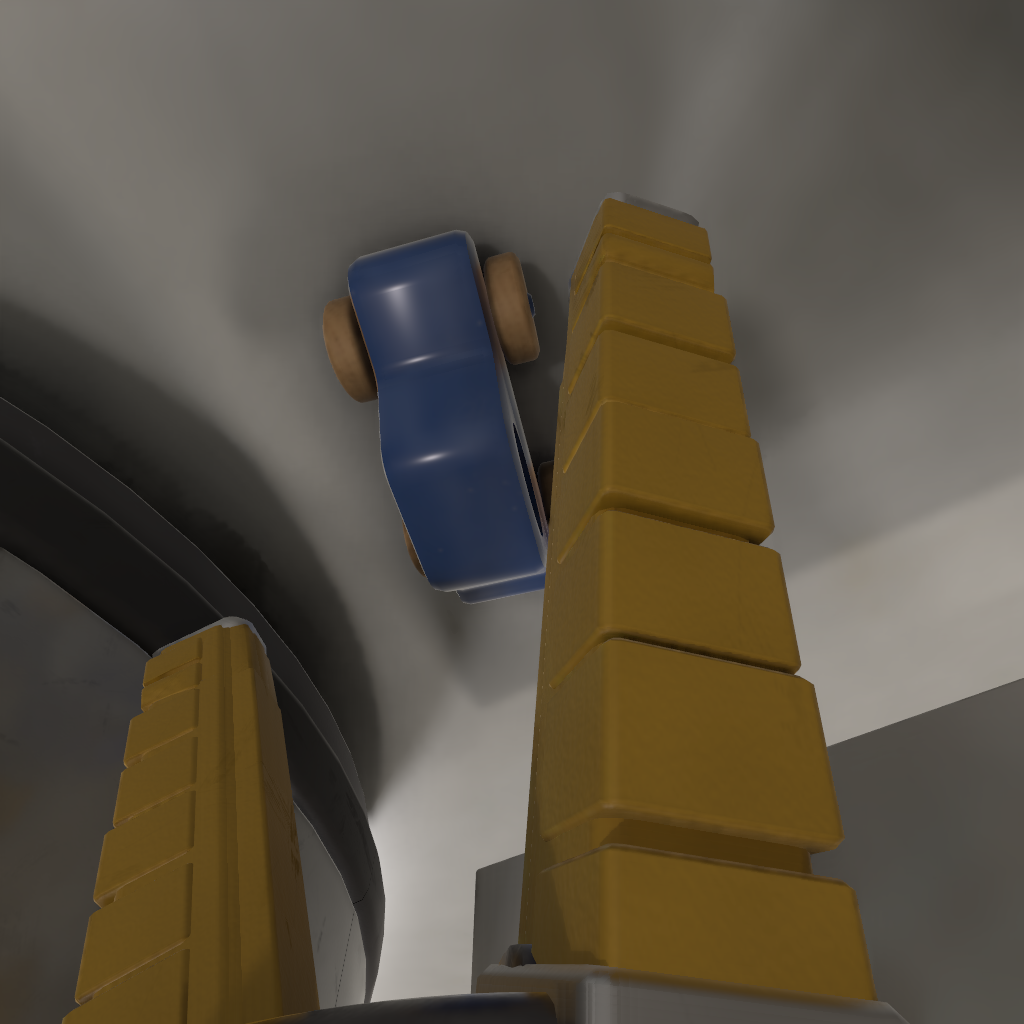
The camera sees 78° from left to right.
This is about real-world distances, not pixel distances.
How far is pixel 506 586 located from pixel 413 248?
115 mm

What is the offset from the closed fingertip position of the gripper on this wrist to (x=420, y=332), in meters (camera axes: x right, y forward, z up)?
(-0.026, 0.041, 0.067)

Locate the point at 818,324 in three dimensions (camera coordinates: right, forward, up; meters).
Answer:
(0.105, 0.215, 0.064)

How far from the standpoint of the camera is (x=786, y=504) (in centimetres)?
25.1

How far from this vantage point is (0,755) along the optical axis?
0.426 feet

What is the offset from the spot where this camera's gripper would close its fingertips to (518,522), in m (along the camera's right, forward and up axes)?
(0.002, 0.042, 0.012)

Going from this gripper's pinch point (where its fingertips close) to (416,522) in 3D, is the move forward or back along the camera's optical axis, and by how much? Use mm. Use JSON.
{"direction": "forward", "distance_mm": 41}

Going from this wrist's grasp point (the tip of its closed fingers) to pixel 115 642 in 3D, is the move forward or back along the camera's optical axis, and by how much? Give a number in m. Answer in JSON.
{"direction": "forward", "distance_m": 0.024}

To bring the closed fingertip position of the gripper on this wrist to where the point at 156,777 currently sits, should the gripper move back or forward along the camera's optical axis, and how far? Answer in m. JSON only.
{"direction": "back", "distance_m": 0.037}

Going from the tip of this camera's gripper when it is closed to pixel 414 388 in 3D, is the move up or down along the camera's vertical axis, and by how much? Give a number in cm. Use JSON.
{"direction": "up", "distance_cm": 5.1}

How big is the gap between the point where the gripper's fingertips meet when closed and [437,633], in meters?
0.15

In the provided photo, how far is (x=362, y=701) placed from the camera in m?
0.31

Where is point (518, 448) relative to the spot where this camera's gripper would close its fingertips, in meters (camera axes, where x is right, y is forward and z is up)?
(0.003, 0.057, 0.035)

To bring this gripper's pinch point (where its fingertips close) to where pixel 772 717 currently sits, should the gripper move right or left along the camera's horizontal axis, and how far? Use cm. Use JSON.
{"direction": "right", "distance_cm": 1.9}

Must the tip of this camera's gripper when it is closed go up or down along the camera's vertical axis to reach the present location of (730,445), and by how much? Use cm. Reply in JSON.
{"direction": "up", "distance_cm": 2.1}

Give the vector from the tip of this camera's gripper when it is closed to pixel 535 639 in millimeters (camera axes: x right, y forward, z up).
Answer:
(11, 146, -43)

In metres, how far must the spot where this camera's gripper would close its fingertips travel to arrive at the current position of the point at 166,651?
0.08

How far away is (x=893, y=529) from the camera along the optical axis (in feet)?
0.85

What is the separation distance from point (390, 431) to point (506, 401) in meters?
0.03
